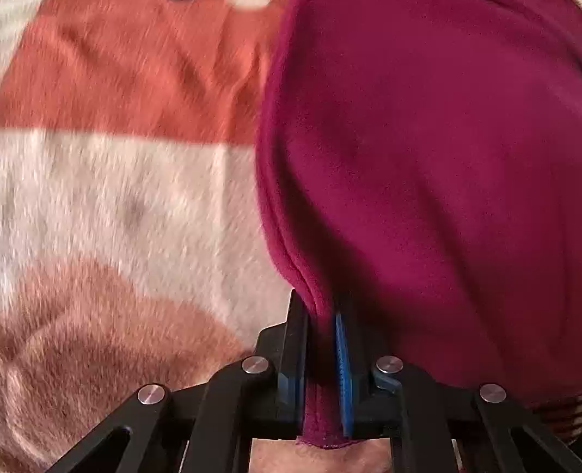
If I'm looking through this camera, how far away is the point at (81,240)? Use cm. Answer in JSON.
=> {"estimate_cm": 11.8}
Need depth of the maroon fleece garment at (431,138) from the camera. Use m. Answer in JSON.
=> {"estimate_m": 0.158}
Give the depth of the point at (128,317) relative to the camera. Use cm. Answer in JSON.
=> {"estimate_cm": 11.7}
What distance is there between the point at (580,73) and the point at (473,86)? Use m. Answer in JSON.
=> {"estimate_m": 0.214}
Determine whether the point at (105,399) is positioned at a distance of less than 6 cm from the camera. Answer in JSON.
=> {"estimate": false}
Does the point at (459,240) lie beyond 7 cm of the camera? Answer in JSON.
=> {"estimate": true}
